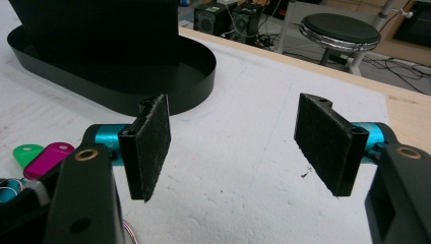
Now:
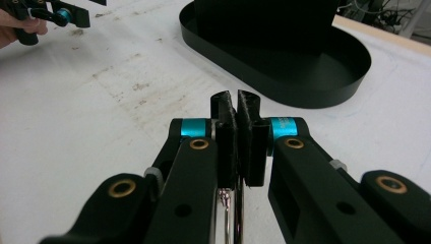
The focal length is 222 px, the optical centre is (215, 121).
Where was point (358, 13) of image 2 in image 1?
[240, 37]
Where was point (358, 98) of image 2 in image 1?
[212, 98]
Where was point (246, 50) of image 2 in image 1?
[101, 68]
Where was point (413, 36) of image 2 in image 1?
[283, 53]
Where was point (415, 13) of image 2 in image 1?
[280, 36]
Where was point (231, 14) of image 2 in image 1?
[70, 30]
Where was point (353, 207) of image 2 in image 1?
on the gripper
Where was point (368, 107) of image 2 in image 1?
[221, 105]
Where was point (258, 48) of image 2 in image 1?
[115, 65]
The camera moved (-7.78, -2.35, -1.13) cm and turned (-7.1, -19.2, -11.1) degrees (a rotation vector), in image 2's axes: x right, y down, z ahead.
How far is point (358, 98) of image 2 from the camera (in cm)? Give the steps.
Match in image 1: (212, 98)
Lens distortion: small
Corrected for the turn = (212, 98) rotated by (7.1, 19.2, 11.1) degrees = (297, 75)
Disparity in x = 297 - 358 = -61 px
Pixels from centre = 297 - 215 = 82 px
Depth = (focal length · move right - pixels from centre · move ahead) / disparity = (222 · (-7.78) - 82 · (-1.13)) / (-61) = (-1727.16 - (-92.66)) / (-61) = -1634.5 / (-61) = 26.8 cm
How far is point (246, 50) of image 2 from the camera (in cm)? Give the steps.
Match in image 1: (101, 68)
Lens distortion: small
Corrected for the turn = (101, 68) rotated by (7.1, 19.2, 11.1) degrees = (195, 31)
Disparity in x = 195 - 246 = -51 px
Pixels from centre = 195 - 215 = -20 px
Depth = (focal length · move right - pixels from centre · move ahead) / disparity = (222 · (-7.78) - (-20) · (-1.13)) / (-51) = (-1727.16 - 22.6) / (-51) = -1749.76 / (-51) = 34.3 cm
